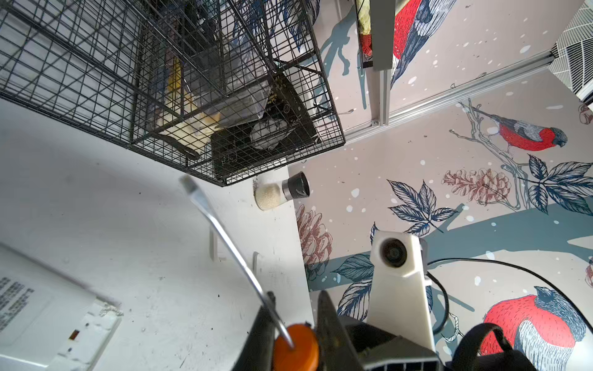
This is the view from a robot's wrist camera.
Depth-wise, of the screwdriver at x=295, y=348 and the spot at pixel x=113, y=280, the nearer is the screwdriver at x=295, y=348.
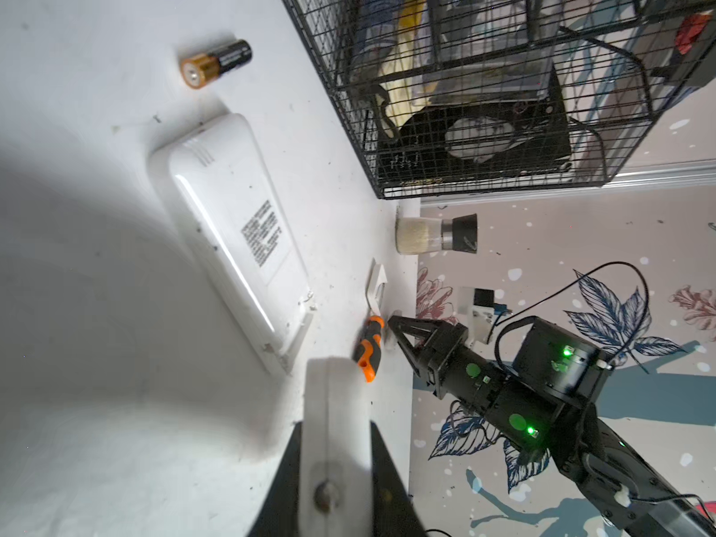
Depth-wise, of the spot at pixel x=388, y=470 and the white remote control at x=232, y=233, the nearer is the spot at pixel x=388, y=470.
